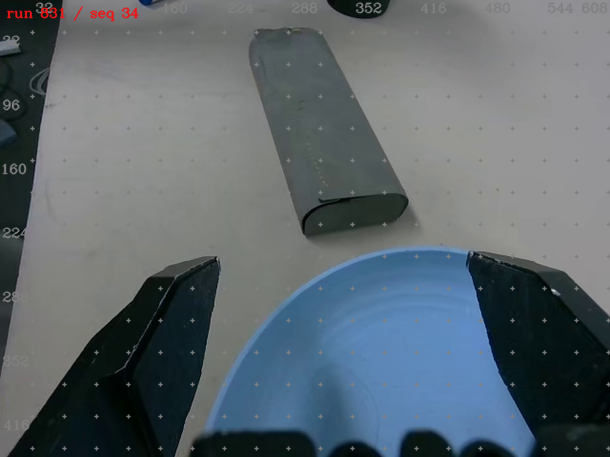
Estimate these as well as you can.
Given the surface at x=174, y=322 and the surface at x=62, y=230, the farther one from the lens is the surface at x=62, y=230.
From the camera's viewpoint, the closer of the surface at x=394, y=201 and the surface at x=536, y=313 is the surface at x=536, y=313.
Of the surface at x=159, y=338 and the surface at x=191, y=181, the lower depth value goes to the surface at x=159, y=338.
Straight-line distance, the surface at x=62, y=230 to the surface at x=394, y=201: 14.3 cm.
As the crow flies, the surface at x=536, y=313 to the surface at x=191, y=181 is 15.1 cm.
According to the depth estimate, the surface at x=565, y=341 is 6.5 cm from the camera.
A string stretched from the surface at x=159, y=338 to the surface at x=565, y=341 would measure 7.0 cm.
